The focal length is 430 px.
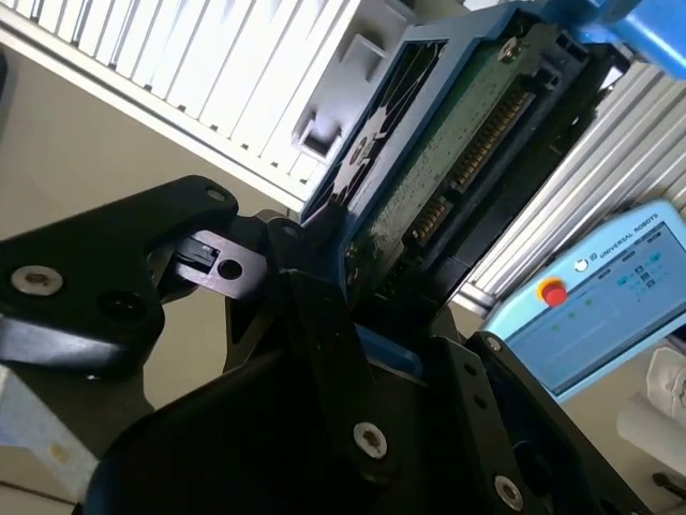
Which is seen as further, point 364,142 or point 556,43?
point 364,142

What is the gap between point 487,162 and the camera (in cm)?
10.3

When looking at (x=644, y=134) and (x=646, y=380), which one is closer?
(x=644, y=134)

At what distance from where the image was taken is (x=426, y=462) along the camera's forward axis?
7.8 centimetres

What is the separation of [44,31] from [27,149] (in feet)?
3.650

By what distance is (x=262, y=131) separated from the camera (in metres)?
0.494

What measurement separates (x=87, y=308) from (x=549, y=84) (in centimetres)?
10.2

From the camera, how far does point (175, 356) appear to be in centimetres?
169.3

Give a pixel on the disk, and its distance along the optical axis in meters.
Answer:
(450,150), 0.110 meters

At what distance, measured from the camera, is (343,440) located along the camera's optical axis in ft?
0.211

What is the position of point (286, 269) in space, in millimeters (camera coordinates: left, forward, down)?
(13, 103, 4)

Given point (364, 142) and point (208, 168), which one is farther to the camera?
point (208, 168)

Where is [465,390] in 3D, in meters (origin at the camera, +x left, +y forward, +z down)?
(-0.027, 0.090, 0.029)

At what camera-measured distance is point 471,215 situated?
10.7 cm

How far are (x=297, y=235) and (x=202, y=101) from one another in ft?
1.370

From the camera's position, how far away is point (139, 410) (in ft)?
0.213

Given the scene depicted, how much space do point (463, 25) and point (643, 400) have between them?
3.622ft

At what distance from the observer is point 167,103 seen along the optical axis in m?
0.479
